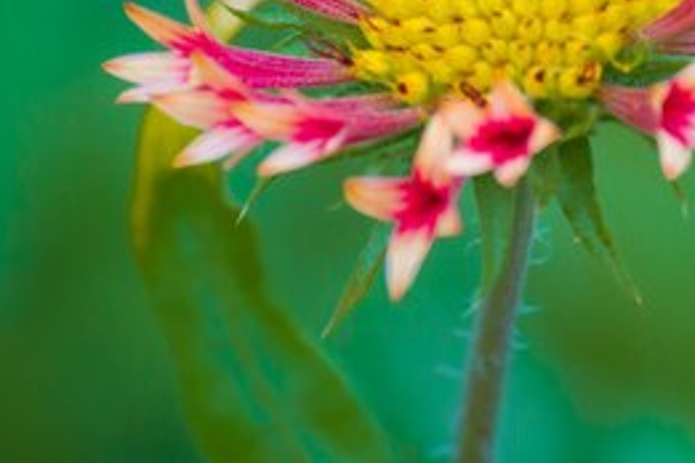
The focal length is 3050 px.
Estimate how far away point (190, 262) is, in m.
0.253
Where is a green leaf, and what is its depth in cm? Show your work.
Pixel: (589, 211)
Edge pixels: (563, 145), (635, 302)
Size in pixels = √((635 − 563)² + (302 − 145)²) = 173 px
Physical size ≈ 1.2 cm
Depth = focal length × physical size / size in pixels = 3050 × 1.2 / 173 = 21.2 cm
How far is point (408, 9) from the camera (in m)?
0.233
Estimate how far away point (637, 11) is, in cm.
23.1
